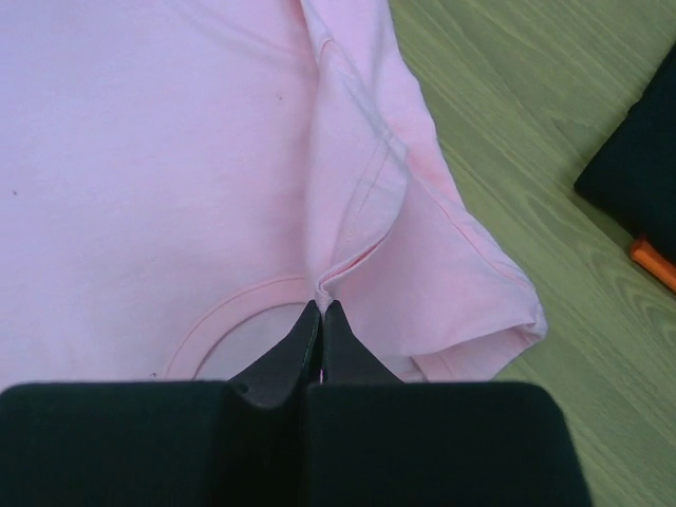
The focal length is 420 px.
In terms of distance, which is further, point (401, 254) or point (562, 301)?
point (562, 301)

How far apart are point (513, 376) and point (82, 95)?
0.334 m

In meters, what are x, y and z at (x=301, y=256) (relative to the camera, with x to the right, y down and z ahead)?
(-0.024, 0.000, 0.264)

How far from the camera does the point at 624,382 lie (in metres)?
0.271

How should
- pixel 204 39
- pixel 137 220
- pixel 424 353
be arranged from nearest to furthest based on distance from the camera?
pixel 424 353, pixel 137 220, pixel 204 39

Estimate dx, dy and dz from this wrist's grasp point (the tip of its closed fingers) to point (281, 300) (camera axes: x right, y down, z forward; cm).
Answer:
(-3.1, 0.8, 10.9)

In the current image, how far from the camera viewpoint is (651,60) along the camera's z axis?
1.024 feet

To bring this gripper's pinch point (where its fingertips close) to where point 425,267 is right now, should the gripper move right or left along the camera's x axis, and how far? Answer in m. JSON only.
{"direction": "right", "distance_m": 0.055}

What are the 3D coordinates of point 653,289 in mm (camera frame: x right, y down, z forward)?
(214, 23, 282)

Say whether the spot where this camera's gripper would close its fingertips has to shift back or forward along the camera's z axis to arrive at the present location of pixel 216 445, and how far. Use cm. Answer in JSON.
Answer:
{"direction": "back", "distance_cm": 11.3}

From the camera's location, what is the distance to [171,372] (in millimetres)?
248

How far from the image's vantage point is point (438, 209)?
0.840 ft

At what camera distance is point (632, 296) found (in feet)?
0.921

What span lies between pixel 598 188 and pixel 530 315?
0.102 metres

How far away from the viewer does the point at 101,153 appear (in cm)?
26.6

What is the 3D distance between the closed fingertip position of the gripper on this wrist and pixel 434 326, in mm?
110

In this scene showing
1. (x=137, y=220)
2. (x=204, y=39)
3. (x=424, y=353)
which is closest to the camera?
(x=424, y=353)

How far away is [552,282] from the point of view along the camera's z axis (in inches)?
10.93

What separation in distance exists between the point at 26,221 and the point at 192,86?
0.134m

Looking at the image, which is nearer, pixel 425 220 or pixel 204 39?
pixel 425 220

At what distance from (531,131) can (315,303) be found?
0.232 m

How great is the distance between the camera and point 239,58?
283 mm

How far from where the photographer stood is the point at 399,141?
0.253 meters

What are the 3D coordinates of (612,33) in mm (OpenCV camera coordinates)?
(206, -170, 313)

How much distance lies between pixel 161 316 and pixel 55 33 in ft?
0.670

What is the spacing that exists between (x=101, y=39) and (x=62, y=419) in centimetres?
32.4

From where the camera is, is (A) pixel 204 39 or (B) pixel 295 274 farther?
(A) pixel 204 39
